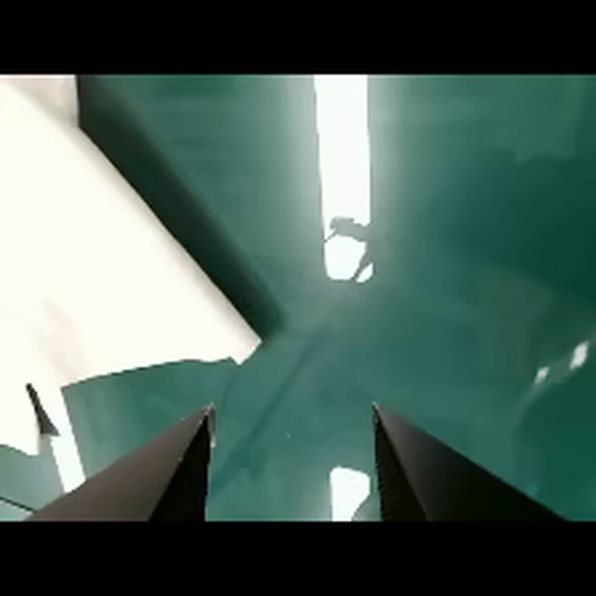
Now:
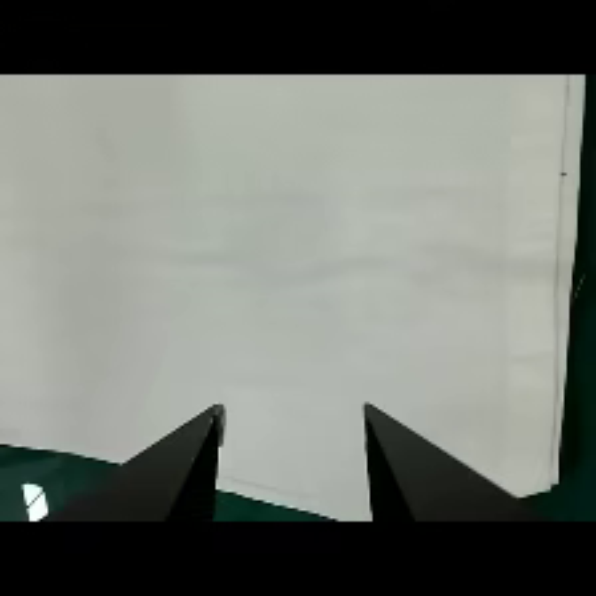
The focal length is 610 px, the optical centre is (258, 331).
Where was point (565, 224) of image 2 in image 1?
out of view
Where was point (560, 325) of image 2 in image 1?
out of view
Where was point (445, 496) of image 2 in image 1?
on the gripper
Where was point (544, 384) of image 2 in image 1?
out of view
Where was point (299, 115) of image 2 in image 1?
out of view
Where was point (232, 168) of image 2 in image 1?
out of view
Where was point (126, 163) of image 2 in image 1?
out of view
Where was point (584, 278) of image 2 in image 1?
out of view
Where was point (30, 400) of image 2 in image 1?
out of view
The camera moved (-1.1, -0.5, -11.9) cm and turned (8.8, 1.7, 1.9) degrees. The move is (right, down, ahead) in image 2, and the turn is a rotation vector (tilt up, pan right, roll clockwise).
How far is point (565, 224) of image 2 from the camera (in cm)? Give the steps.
Same point in image 1: out of view, so can't triangulate
Depth ≈ 28.7 cm
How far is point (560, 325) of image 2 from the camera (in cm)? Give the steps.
Same point in image 1: out of view, so can't triangulate
Depth ≈ 29.7 cm
